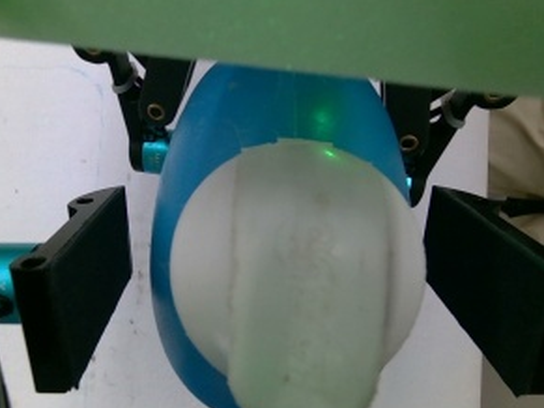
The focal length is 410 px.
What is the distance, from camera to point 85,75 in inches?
12.42

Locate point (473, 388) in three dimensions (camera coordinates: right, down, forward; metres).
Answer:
(0.149, 0.137, 0.312)

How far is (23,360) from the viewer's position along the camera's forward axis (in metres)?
0.305

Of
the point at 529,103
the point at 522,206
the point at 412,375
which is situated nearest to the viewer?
the point at 412,375

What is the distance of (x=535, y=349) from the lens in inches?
2.97

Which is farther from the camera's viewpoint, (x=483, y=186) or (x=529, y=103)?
(x=529, y=103)

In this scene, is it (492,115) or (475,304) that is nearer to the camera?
(475,304)

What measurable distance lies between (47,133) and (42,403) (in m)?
0.213

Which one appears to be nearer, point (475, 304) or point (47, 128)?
point (475, 304)

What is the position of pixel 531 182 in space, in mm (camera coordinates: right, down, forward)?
(291, -24, 478)

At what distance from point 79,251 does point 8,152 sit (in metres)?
0.298

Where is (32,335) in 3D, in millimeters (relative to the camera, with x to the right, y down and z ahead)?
(-42, 23, 68)

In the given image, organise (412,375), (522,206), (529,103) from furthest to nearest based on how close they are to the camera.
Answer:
(522,206)
(529,103)
(412,375)

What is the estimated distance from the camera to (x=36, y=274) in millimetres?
65

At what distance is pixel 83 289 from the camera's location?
0.254 ft

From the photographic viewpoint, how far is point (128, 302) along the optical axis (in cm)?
30.8

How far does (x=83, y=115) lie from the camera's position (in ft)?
1.030

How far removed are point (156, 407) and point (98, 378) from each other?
5.0 centimetres

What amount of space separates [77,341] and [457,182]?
0.304 m

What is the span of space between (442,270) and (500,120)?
0.389 metres

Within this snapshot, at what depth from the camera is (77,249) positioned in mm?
75

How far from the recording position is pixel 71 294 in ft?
0.239

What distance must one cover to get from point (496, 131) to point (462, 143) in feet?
0.483
